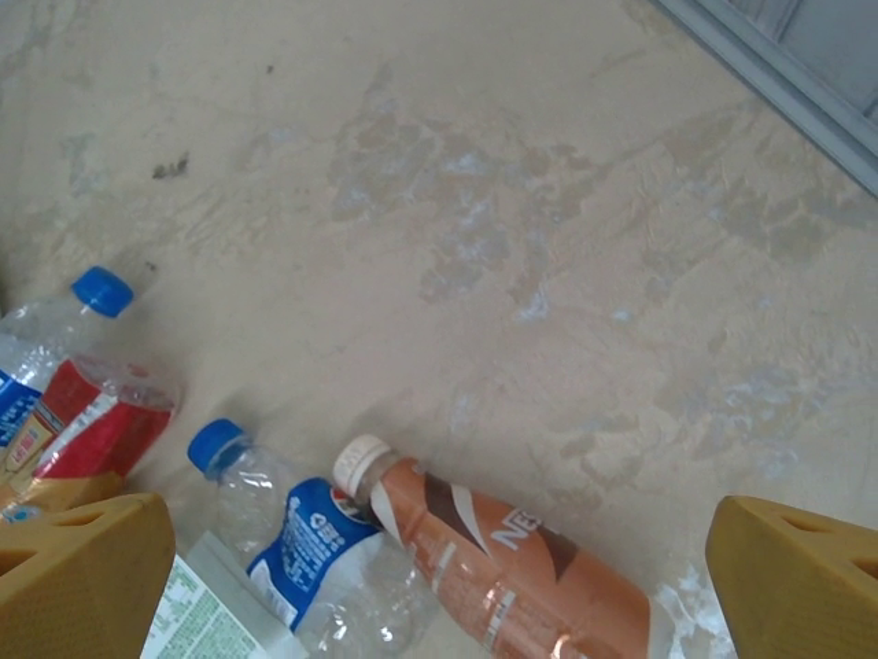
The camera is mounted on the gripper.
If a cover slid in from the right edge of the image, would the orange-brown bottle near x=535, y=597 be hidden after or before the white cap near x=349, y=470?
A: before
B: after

A

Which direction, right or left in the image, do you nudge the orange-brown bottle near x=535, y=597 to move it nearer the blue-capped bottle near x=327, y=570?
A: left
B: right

A

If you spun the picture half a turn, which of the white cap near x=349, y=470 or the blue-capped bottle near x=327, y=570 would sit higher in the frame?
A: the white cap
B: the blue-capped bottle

B

